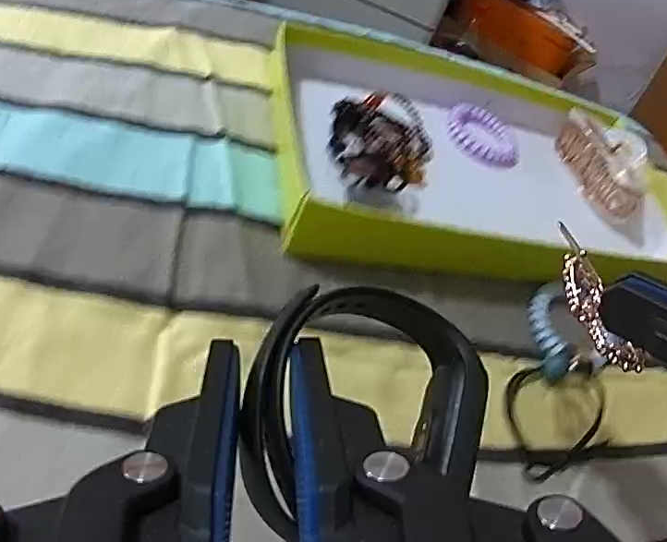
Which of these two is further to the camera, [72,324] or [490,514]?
[72,324]

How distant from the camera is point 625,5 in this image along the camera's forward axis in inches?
49.32

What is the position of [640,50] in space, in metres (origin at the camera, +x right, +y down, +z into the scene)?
(0.871, -0.574, 1.322)

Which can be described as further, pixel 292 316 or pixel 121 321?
pixel 121 321

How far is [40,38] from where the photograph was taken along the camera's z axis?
0.285m

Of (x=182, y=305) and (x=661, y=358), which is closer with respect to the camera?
(x=661, y=358)

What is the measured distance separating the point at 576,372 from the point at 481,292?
0.210 ft

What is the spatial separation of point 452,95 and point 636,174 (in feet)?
0.461

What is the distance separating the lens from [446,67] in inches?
13.87

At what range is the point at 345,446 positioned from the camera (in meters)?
0.089

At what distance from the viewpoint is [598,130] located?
1.222 ft

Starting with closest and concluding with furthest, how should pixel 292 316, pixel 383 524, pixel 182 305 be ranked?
pixel 383 524
pixel 292 316
pixel 182 305

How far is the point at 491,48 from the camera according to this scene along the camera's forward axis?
1.217 m

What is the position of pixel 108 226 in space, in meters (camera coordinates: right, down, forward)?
(-0.093, -0.017, 0.223)

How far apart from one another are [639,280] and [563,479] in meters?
0.096

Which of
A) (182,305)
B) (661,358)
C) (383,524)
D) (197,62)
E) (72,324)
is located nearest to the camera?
(383,524)

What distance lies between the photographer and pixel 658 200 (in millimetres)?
362

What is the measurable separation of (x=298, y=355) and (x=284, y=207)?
0.145 meters

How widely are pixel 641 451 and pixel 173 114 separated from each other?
0.298 metres

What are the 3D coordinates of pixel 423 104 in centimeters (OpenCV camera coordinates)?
(6.2, -10.9, 36.6)

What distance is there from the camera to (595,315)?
0.624ft

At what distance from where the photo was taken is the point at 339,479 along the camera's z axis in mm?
81

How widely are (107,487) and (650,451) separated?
26.9cm
